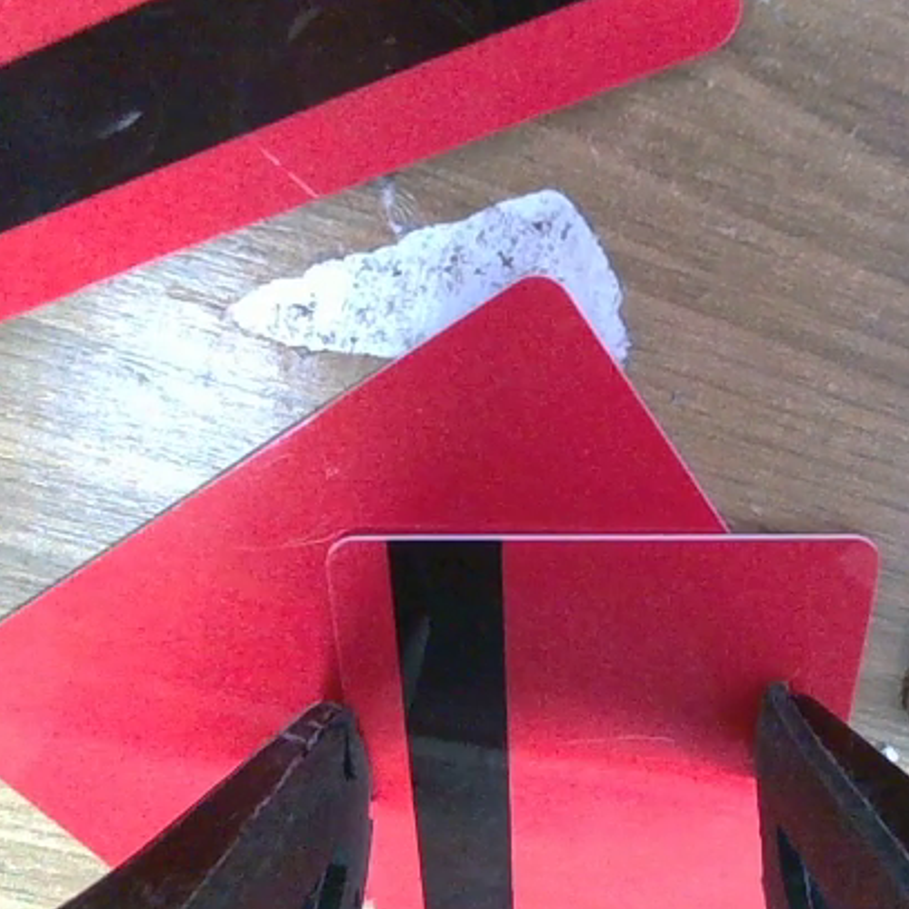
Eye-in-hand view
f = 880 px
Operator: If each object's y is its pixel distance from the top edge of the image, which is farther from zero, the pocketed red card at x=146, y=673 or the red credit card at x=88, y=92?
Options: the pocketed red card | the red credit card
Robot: the pocketed red card
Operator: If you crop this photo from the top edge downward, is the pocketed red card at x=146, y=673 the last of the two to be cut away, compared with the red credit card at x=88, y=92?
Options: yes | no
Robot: yes
